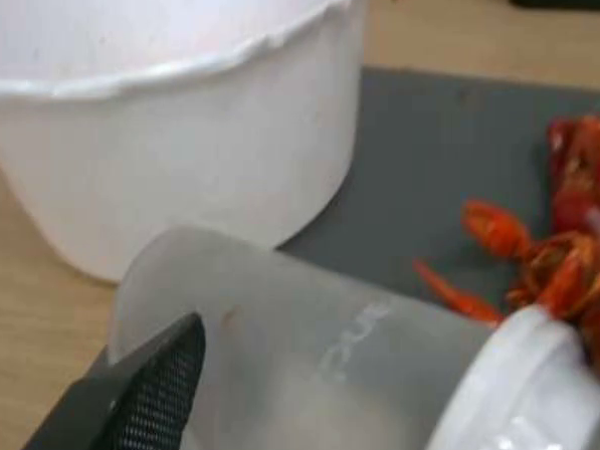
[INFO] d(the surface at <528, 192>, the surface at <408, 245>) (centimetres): 10
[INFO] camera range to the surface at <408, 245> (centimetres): 32
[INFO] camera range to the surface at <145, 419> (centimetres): 10
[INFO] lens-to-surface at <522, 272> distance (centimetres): 28
